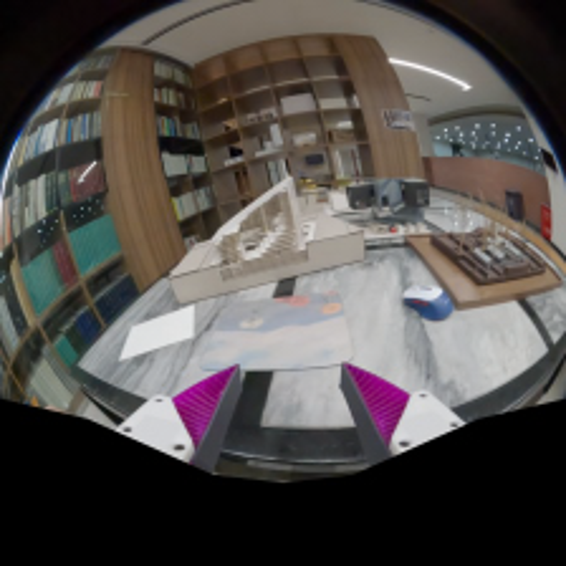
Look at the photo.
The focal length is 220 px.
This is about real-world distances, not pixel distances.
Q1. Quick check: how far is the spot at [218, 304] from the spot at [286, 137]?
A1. 2719 mm.

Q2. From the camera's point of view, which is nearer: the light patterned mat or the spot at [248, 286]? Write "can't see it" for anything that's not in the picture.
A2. The light patterned mat.

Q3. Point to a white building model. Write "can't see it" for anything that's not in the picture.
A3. [274, 243]

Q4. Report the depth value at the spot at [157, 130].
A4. 1602 mm.

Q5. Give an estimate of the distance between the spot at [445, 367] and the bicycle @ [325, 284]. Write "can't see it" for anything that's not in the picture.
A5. can't see it

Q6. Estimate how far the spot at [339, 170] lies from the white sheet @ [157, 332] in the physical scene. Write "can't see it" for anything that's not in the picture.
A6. 6477 mm.

